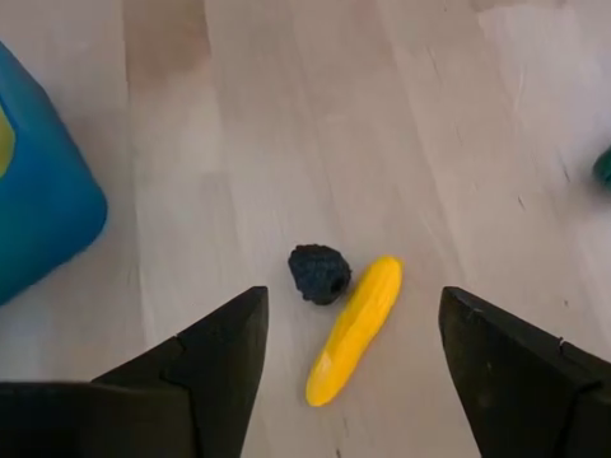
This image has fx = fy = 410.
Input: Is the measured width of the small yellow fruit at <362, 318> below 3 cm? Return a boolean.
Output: True
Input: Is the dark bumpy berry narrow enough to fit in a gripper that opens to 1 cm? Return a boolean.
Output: False
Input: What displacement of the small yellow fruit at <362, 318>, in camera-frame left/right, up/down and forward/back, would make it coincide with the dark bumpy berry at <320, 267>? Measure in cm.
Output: Left by 1.6 cm, up by 1.9 cm, forward by 0.1 cm
